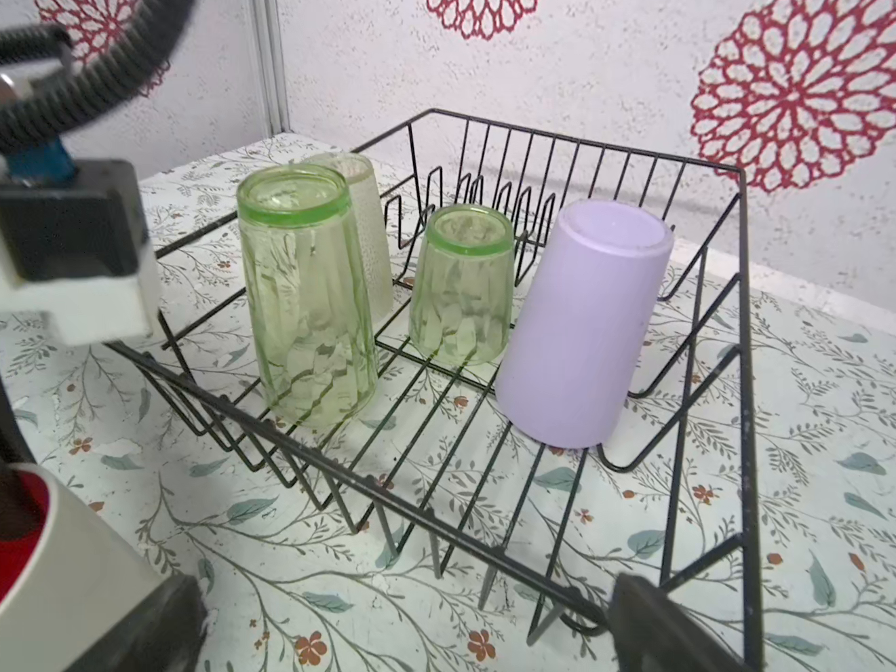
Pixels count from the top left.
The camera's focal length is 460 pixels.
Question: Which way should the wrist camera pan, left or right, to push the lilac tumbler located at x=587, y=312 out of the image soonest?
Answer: left

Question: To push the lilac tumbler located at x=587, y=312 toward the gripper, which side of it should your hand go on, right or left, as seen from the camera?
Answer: right

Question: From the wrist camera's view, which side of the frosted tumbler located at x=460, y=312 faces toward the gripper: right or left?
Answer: left

